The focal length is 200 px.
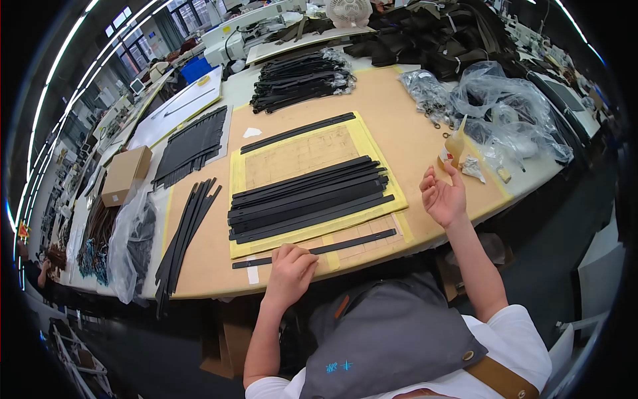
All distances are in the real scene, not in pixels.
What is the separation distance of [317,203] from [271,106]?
1.631 ft

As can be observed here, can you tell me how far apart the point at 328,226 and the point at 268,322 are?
254 mm

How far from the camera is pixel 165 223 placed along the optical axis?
1.899 feet

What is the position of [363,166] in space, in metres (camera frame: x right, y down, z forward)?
(0.112, -0.077, 0.531)

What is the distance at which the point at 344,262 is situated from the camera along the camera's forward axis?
428 mm

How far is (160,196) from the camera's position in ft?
2.144

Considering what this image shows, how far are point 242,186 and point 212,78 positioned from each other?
1.012 meters

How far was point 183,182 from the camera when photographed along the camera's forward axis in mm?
658

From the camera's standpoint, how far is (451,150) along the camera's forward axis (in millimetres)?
440

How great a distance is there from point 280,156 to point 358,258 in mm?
378

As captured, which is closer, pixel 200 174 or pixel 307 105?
pixel 200 174

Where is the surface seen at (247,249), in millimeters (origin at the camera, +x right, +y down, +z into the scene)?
(-184, 133, 474)

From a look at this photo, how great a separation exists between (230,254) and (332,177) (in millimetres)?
336

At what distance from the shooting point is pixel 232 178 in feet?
1.994

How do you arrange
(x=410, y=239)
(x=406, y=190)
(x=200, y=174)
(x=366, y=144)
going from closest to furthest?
(x=410, y=239)
(x=406, y=190)
(x=366, y=144)
(x=200, y=174)

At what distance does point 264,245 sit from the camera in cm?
47.2

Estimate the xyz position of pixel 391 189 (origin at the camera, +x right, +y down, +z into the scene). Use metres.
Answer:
(0.175, -0.015, 0.485)

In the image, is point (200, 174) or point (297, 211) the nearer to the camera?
point (297, 211)

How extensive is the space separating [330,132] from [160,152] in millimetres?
894

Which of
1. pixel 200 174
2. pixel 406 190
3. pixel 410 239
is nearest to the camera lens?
pixel 410 239

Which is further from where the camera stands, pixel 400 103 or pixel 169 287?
pixel 400 103

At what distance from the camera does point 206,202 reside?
0.587m

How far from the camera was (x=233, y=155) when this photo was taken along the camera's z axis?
66.2 centimetres
